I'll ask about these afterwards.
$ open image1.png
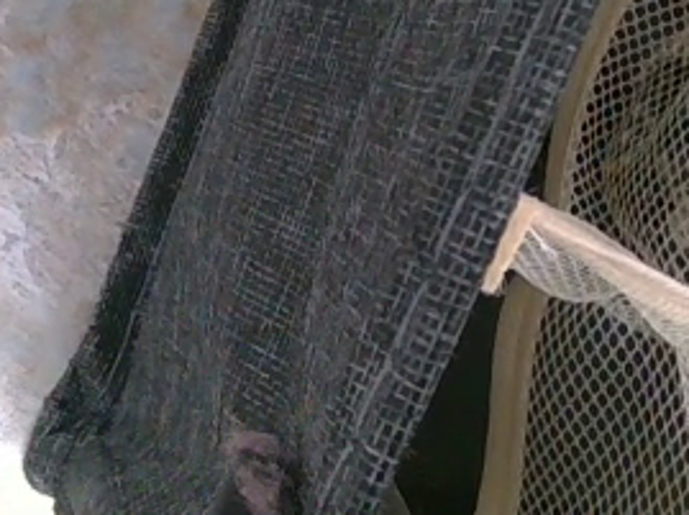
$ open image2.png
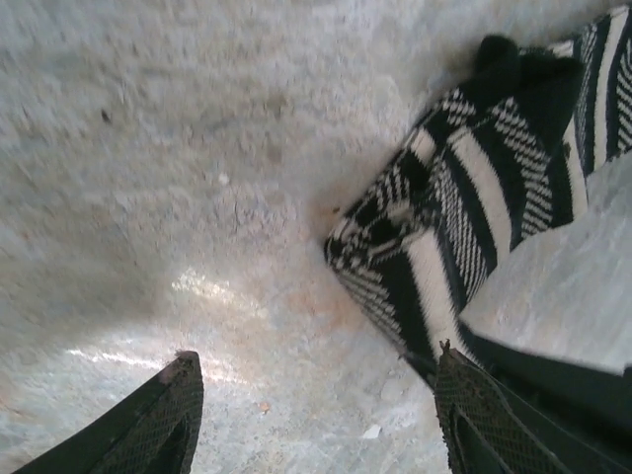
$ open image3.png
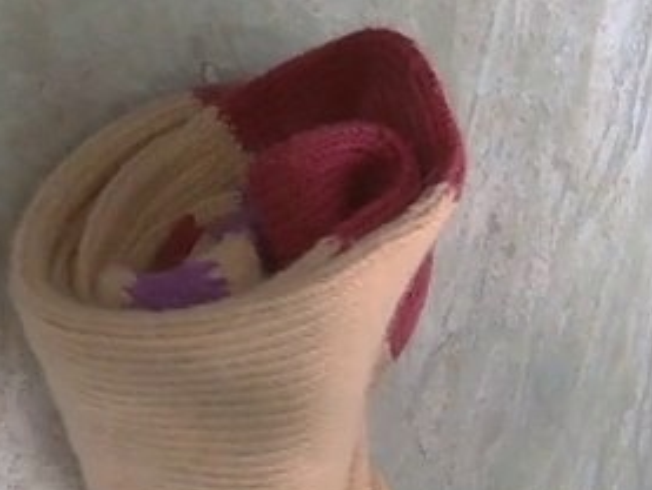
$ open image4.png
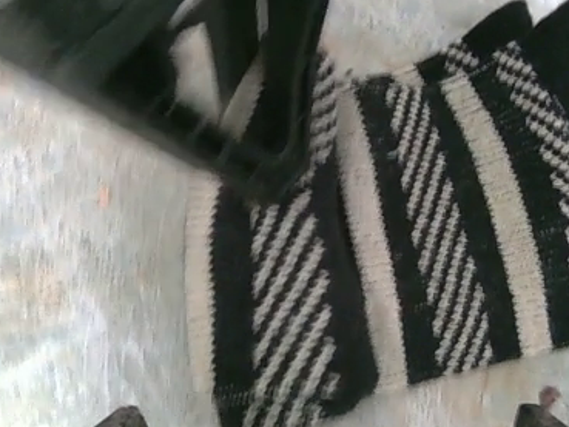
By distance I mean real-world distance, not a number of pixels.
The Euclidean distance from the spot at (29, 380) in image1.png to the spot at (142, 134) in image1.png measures 43 mm.
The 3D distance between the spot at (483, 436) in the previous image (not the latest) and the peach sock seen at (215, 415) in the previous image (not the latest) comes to 161 mm.
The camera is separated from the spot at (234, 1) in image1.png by 154 mm.
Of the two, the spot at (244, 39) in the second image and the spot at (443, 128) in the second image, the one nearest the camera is the spot at (244, 39) in the second image.
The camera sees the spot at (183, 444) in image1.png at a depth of 123 mm.
